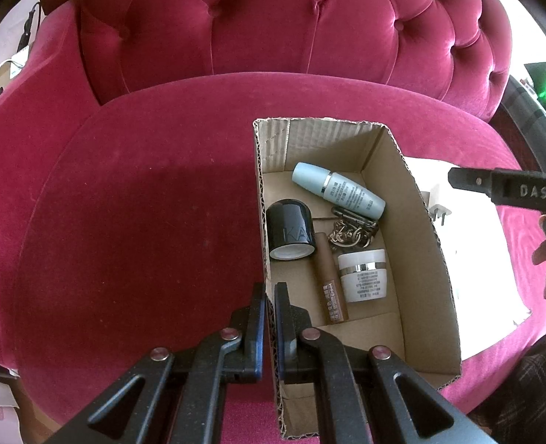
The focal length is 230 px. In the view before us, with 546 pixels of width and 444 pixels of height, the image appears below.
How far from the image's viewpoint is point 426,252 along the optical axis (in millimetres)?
133

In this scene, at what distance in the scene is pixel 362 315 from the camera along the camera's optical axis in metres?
0.160

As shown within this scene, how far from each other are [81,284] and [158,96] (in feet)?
1.033

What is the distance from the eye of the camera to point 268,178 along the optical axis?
0.218 metres

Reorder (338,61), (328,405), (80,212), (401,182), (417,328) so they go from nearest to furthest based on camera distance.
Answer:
(328,405) → (417,328) → (401,182) → (80,212) → (338,61)

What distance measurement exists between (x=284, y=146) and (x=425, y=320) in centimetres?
18.5

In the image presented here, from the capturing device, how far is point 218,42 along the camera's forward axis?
0.302 m

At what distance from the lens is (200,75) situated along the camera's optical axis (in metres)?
0.352

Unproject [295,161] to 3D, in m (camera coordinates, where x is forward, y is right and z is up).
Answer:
(0.211, 0.022, 0.058)

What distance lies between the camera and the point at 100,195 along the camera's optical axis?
0.677 feet

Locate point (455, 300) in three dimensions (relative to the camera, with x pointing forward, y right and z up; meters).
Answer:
(0.101, 0.115, -0.048)

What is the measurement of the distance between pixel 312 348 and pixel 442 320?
10.9cm

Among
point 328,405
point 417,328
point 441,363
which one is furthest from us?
point 417,328

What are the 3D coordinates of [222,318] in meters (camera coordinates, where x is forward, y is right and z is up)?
(0.156, -0.038, -0.073)

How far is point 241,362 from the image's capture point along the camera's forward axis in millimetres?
66

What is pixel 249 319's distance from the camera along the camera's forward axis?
8.8cm

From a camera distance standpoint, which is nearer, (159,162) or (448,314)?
(448,314)

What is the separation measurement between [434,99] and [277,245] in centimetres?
52.8

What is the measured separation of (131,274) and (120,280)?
1.4 centimetres

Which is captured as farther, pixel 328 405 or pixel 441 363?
pixel 441 363

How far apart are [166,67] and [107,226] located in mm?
330

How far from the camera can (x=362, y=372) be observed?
6.1 centimetres

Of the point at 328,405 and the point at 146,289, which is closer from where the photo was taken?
the point at 328,405
